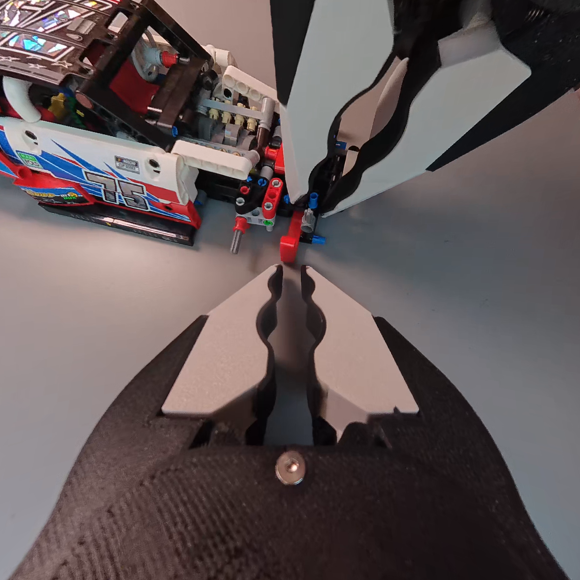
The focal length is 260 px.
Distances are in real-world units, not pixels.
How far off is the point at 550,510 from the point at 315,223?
0.632 ft

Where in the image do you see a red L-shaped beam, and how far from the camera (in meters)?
[290, 241], 0.144 meters

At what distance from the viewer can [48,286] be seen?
151 millimetres

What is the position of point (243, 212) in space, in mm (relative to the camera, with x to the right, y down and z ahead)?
(-27, -45, 148)

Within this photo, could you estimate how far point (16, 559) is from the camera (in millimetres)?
111

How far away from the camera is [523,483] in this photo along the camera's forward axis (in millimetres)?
127

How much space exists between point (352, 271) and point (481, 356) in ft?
0.293

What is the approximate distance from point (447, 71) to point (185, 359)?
0.386 feet

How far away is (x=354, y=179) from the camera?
12.3cm

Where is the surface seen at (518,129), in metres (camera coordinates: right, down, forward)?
(0.183, -0.129, 0.205)

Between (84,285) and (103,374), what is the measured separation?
0.055 meters

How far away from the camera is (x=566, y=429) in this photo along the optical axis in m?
0.136

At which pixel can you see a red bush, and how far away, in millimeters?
[241,223], 152 millimeters

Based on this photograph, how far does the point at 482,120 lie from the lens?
0.289 ft

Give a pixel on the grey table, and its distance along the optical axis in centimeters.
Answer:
(87,317), 14.6 centimeters

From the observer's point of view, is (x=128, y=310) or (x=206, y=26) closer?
(x=128, y=310)

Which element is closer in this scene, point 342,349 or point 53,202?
point 342,349

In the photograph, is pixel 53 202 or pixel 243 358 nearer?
pixel 243 358

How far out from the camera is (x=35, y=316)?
0.478 feet

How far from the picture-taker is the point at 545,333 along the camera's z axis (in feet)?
0.500
